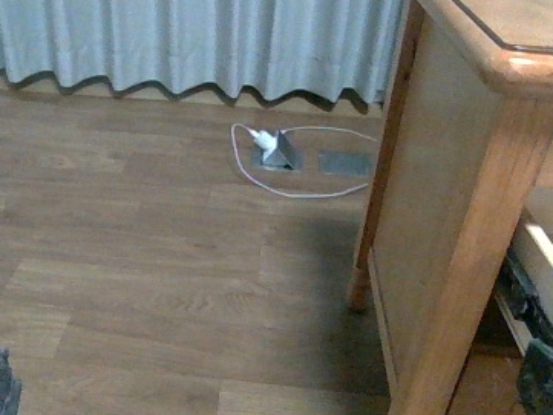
1. Quick one: the spot at 112,112 or the spot at 376,247, which is farther out from the camera? Answer in a sentence.
The farther one is the spot at 112,112.
2. Estimate how far from the lens the spot at 107,81 is. In cm, please. Tell me briefly.
Looks like 175.4 cm.
3. Along the viewing direction, how far away is the spot at 58,227 (cm)? Answer in a sentence.
I'd estimate 110.9 cm.
